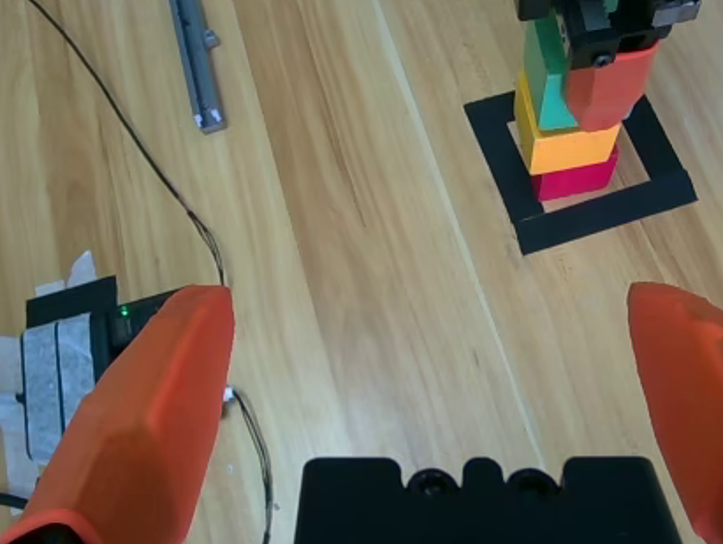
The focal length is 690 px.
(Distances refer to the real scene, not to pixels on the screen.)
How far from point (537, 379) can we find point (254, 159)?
0.695 feet

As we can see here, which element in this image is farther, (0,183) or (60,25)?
(60,25)

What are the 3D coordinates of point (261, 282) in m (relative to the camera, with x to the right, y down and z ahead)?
(-0.057, 0.006, 0.398)

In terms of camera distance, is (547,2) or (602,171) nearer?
(547,2)

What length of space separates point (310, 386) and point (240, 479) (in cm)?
6.0

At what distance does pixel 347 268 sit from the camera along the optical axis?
39.2 centimetres

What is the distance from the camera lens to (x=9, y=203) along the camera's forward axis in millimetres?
443

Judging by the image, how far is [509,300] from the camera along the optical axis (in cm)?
37.1

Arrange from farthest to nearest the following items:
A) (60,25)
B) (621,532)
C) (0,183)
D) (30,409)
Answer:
(60,25)
(0,183)
(30,409)
(621,532)

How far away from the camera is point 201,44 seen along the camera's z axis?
443mm

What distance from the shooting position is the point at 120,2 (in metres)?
0.480

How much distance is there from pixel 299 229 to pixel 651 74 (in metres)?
0.228

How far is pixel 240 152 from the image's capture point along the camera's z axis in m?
0.428

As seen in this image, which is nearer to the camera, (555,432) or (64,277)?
(555,432)

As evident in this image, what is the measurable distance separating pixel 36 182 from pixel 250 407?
0.206m

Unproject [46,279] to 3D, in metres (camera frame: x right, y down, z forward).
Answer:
(-0.187, 0.004, 0.422)

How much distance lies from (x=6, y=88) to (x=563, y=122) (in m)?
0.375

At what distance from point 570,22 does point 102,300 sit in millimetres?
308

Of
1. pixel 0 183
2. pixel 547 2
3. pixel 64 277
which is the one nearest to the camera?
pixel 547 2

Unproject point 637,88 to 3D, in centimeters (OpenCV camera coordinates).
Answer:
(10.3, -6.8, 24.9)

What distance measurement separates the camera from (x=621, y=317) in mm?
358

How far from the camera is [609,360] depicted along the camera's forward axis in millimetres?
352

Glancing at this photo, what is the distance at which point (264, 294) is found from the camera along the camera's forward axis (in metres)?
0.396
